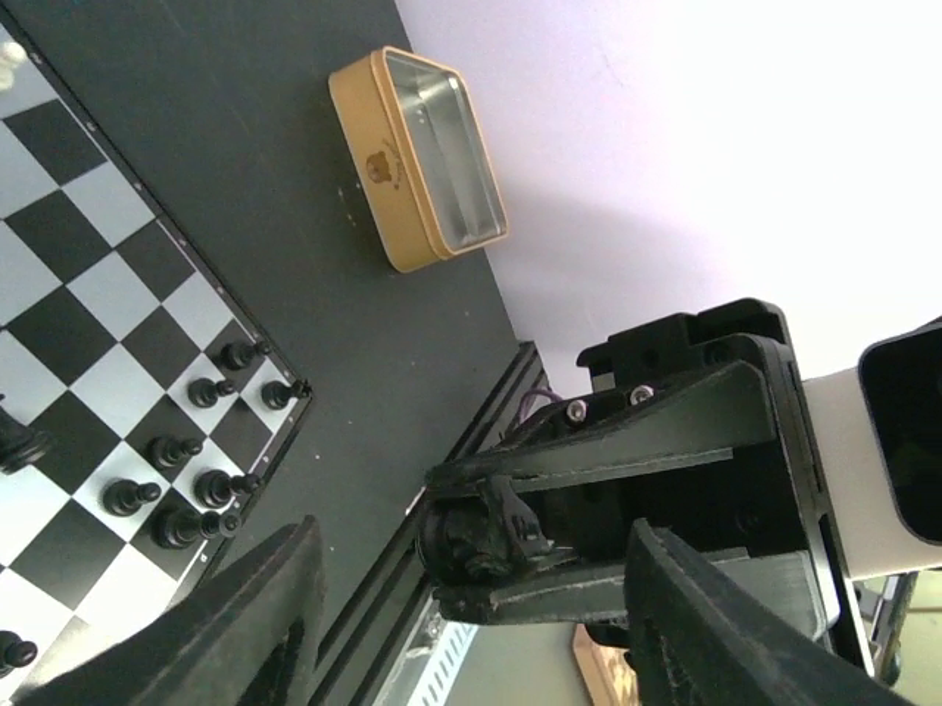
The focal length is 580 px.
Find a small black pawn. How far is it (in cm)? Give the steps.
Pixel: (203, 390)
Opposite edges: (189, 393), (233, 393)
Size in pixels = 233 − 189 = 44 px
True size ≈ 2.2 cm
Depth = focal length × true size ÷ size in pixels = 580 × 2.2 ÷ 44 = 29.0 cm
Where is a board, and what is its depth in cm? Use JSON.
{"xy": [115, 315], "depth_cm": 26.3}
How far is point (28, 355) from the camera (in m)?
0.227
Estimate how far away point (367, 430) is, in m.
0.438
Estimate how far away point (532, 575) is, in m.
0.103
